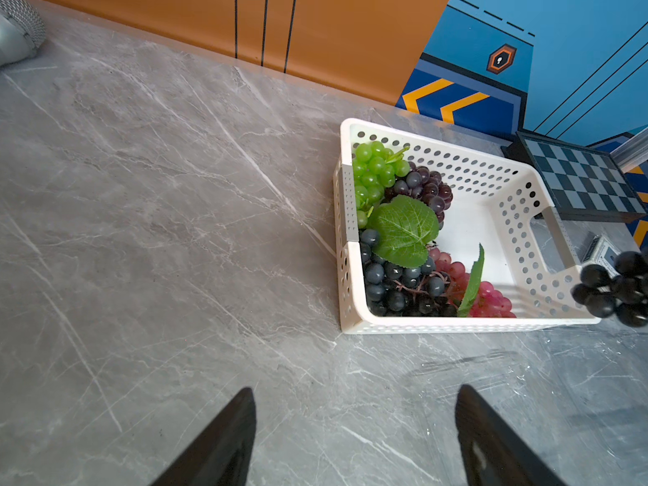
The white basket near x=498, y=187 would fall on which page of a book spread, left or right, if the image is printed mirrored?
left
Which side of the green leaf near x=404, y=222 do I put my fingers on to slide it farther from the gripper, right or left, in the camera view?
left
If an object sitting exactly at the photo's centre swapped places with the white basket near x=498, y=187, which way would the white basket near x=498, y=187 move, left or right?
left
